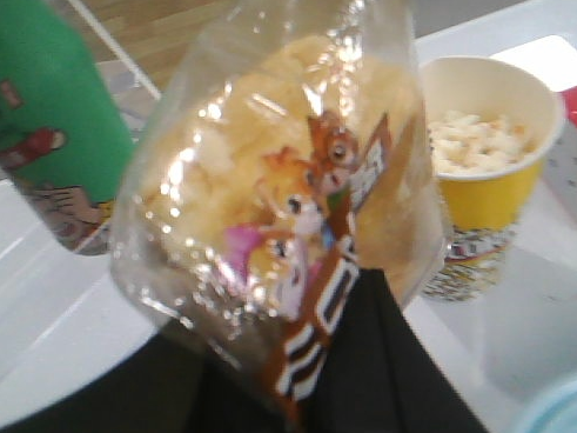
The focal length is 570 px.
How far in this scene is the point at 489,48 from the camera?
0.675m

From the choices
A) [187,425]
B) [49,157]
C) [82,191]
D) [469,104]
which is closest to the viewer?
[187,425]

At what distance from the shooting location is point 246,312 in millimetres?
82

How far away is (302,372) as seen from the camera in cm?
8.4

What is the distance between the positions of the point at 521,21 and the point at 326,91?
68.8 cm

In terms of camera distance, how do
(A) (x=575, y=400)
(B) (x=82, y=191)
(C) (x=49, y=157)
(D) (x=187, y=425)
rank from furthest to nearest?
(B) (x=82, y=191), (C) (x=49, y=157), (A) (x=575, y=400), (D) (x=187, y=425)

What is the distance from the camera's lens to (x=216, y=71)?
115mm

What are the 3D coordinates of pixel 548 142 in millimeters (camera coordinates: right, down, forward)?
(157, -44, 345)

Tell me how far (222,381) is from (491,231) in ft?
1.138

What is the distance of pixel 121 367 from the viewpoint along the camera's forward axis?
80 millimetres

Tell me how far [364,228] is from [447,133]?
0.306 metres

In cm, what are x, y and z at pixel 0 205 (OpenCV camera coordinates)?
(-32.8, -1.3, 66.8)

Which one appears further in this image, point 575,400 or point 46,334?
point 46,334

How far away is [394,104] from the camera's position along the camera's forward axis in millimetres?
116

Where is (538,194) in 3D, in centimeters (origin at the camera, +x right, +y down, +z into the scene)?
(23.2, -2.0, 53.3)

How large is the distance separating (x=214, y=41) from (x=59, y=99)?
156 millimetres

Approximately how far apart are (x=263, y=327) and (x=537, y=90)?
35.2cm

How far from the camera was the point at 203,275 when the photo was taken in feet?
0.275

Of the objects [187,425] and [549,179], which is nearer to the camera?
[187,425]

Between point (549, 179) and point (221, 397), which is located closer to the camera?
point (221, 397)

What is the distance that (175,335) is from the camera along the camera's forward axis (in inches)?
3.44

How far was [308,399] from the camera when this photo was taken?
0.276 feet

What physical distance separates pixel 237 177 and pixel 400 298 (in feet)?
0.216
